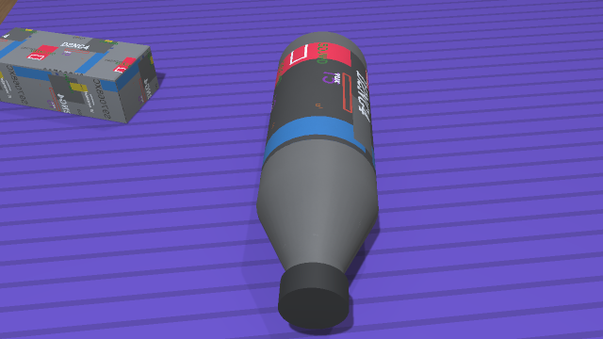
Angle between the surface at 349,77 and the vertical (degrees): 57 degrees
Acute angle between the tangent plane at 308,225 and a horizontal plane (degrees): 27 degrees
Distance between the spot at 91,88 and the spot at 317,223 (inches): 8.4 inches
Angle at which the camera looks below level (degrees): 41 degrees
